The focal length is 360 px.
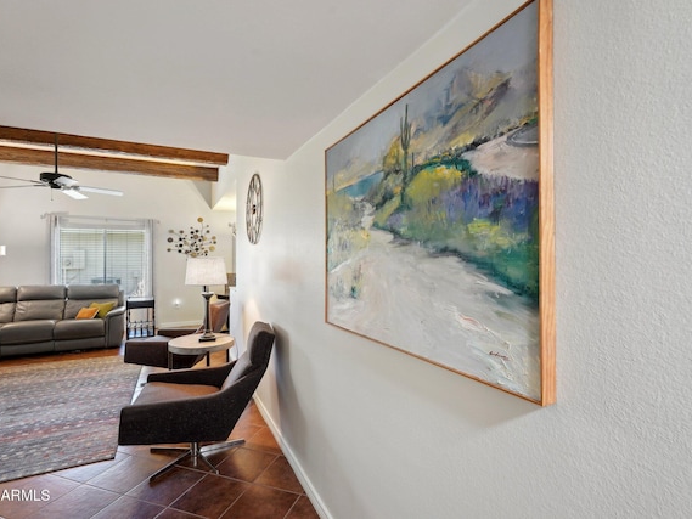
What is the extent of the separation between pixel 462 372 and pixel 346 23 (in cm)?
106

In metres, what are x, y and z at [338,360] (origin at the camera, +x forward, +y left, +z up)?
(1.79, 0.04, -0.50)

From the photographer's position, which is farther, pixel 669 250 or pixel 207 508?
pixel 207 508

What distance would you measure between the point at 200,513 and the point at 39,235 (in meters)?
6.60

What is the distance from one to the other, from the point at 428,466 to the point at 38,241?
7766 mm

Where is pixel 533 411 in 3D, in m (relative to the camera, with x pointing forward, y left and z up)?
(0.83, -0.43, -0.35)

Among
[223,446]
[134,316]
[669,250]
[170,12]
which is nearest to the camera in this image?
[669,250]

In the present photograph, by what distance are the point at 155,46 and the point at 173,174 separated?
5.35 meters

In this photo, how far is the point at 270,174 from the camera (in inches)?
117

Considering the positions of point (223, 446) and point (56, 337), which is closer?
point (223, 446)

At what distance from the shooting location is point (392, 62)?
1301 millimetres

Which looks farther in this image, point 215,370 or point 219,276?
point 219,276

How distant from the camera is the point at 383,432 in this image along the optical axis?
142cm

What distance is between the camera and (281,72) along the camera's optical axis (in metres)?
1.35

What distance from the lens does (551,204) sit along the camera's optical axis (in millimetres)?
778

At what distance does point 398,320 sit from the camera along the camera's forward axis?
128 cm

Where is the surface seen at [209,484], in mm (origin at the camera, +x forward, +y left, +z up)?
(2250, 836, -1382)

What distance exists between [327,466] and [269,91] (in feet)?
6.03

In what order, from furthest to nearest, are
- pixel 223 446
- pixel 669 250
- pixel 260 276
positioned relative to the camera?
pixel 260 276 → pixel 223 446 → pixel 669 250

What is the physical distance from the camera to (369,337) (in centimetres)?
148

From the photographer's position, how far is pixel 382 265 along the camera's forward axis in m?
1.38

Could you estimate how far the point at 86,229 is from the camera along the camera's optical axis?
22.2 feet

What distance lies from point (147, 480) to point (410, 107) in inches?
103
